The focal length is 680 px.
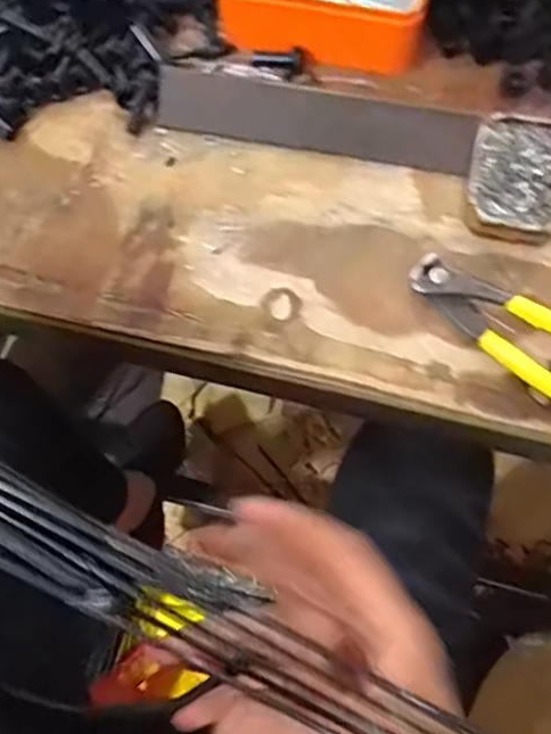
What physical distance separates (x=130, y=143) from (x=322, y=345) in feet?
0.67

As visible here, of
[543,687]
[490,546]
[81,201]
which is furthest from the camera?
[490,546]

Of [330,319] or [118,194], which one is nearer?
[330,319]

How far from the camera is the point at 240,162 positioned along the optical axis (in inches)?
18.86

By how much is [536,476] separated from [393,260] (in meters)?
0.76

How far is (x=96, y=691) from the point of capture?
17.71 inches

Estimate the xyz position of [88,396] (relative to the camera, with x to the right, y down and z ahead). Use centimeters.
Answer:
(-31.9, 5.3, 116.5)

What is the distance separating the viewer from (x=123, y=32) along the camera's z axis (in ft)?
1.66

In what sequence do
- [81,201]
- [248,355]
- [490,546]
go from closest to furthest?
[248,355]
[81,201]
[490,546]

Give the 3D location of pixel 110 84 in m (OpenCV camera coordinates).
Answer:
(-0.118, -0.202, 0.506)

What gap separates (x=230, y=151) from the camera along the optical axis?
484 millimetres

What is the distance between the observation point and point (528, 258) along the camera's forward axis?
17.28 inches

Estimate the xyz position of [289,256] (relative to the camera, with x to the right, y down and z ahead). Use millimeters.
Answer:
(10, -72, 452)

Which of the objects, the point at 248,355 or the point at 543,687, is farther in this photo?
the point at 543,687

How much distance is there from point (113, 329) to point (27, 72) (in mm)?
211

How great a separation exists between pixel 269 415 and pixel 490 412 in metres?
0.77

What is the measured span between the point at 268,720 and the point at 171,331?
25.1 centimetres

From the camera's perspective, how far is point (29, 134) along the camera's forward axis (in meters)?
0.49

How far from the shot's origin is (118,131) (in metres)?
0.49

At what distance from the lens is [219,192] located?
47.0 centimetres

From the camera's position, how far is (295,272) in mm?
449

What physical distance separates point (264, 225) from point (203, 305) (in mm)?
73
